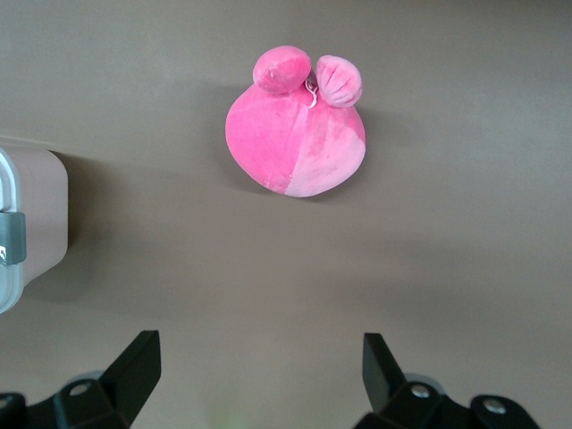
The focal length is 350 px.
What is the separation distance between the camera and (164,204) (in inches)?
21.95

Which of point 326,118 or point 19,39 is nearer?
point 326,118

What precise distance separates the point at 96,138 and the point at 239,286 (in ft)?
1.074

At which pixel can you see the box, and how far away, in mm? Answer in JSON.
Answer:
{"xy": [27, 227], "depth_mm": 436}

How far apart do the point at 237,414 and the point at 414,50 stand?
684 millimetres

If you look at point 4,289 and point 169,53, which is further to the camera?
point 169,53

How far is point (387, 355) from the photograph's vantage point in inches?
5.01

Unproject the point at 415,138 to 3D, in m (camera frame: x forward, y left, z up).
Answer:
(0.524, -0.193, 0.118)

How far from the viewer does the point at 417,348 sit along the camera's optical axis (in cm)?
59.8

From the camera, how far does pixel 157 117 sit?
529mm

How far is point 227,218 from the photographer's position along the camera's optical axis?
1.835 feet

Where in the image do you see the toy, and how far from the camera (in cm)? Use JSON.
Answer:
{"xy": [296, 134], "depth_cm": 38.5}

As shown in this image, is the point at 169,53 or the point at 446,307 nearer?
the point at 169,53

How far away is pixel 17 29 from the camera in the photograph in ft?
1.664

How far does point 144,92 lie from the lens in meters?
0.522

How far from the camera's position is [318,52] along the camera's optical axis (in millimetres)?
503

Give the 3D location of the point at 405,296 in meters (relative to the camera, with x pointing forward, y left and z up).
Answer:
(0.578, -0.196, -0.135)

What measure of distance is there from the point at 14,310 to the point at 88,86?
1.359ft

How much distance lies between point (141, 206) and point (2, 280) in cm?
20.1
